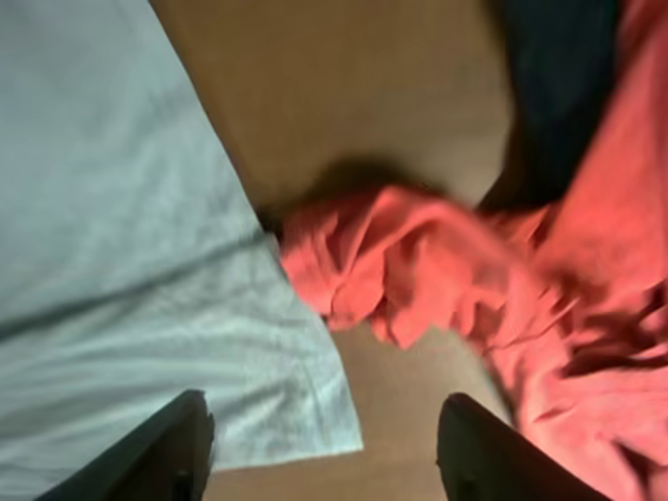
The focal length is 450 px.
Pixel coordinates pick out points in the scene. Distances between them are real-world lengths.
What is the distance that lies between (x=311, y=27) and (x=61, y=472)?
30.7 centimetres

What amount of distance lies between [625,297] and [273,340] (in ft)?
0.617

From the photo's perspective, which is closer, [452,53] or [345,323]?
[452,53]

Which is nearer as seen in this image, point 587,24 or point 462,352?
point 587,24

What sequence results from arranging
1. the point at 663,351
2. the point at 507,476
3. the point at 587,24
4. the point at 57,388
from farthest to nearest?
the point at 57,388 > the point at 663,351 > the point at 587,24 > the point at 507,476

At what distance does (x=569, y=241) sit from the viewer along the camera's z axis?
22.7cm

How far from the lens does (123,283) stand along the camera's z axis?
247 millimetres

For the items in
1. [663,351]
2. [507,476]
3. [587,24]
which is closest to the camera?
[507,476]

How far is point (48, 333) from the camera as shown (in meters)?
0.254

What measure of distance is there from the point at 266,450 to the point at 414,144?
209mm

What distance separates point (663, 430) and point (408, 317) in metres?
0.146

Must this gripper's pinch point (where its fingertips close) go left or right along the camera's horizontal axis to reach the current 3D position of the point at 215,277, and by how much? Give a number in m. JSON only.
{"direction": "left", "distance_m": 0.064}

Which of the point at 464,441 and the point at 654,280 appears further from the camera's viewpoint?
the point at 654,280

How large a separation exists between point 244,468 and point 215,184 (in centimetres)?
18.6

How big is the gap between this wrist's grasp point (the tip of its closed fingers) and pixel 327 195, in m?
0.158

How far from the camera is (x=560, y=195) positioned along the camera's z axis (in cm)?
22.6

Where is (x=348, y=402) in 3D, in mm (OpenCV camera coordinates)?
(9, 95, 281)

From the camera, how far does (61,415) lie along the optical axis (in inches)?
10.67

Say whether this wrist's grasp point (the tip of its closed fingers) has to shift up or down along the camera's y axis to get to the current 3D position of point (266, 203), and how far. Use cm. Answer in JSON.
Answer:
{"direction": "up", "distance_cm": 5.9}

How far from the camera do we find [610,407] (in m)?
0.242

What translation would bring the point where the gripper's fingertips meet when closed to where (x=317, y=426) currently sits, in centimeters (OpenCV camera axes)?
(-0.8, 7.7, 19.0)

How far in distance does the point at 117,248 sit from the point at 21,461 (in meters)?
0.162

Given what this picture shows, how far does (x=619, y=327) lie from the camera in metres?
0.235

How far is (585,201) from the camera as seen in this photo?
216 mm

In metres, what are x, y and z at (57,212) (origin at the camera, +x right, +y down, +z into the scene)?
(-0.146, -0.020, 0.233)

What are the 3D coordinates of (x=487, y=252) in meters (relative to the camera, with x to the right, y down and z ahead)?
(0.072, 0.001, 0.213)

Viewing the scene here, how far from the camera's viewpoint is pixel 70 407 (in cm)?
27.0
